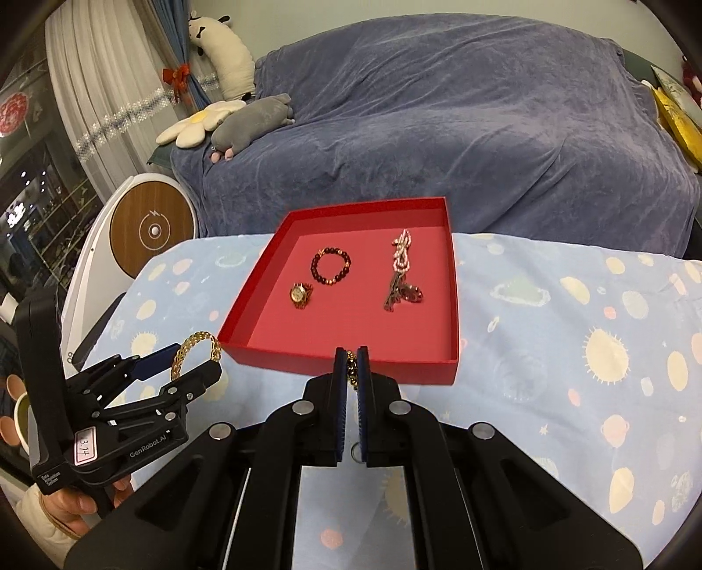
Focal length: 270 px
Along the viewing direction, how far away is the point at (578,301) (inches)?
9.0 inches

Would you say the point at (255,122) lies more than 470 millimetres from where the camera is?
yes

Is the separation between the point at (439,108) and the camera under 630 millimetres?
no

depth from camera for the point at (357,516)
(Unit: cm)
15.8 centimetres

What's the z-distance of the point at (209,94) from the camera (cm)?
130.3 centimetres

